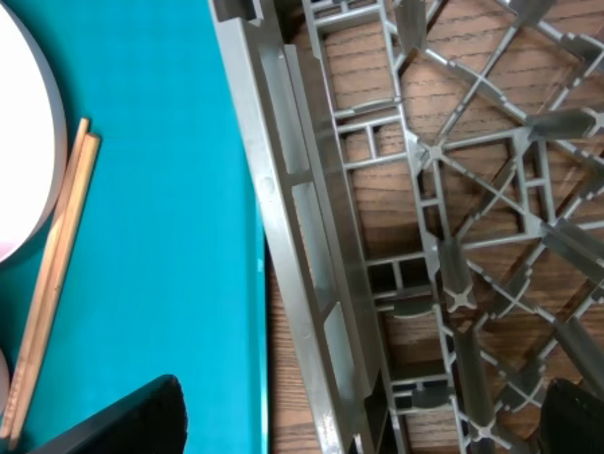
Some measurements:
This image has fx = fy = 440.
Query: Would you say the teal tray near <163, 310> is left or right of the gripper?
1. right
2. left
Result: 2.
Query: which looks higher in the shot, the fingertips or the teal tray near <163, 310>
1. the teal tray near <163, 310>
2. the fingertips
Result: 1.
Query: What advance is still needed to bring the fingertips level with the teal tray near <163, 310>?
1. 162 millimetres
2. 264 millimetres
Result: 1.
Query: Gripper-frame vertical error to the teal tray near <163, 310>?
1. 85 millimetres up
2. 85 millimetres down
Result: 2.
